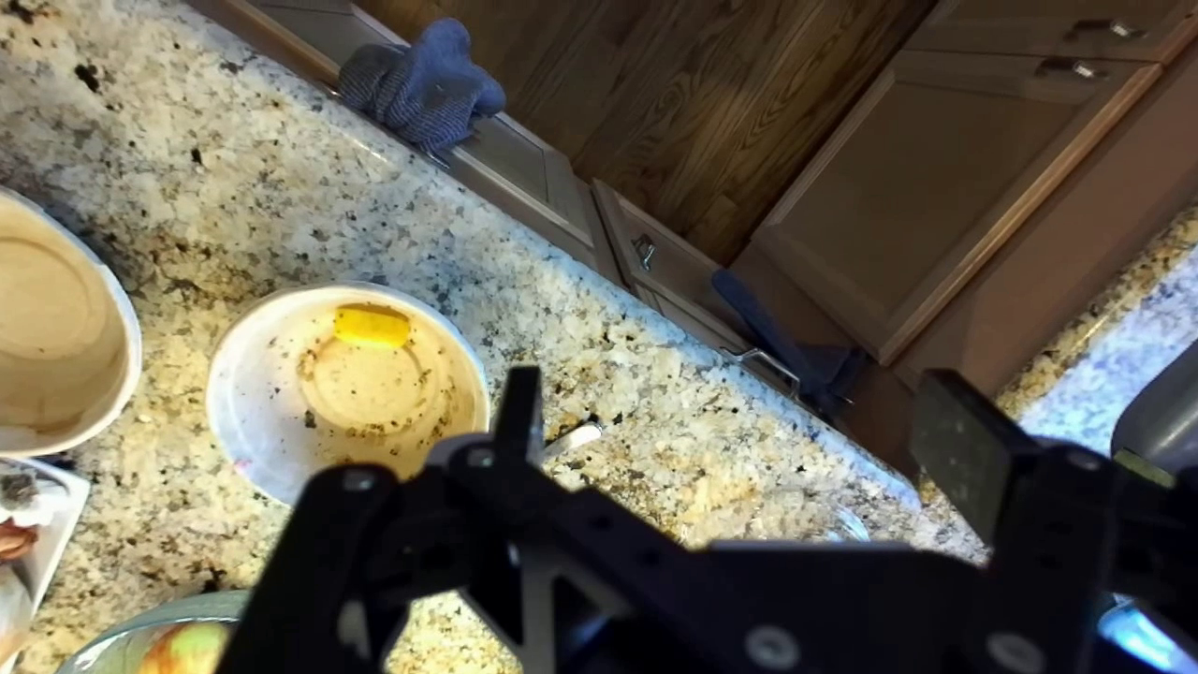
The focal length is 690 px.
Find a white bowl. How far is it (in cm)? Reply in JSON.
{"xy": [322, 401], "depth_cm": 56.6}
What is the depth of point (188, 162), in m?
0.482
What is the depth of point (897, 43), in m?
1.389
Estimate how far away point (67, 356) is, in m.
0.526
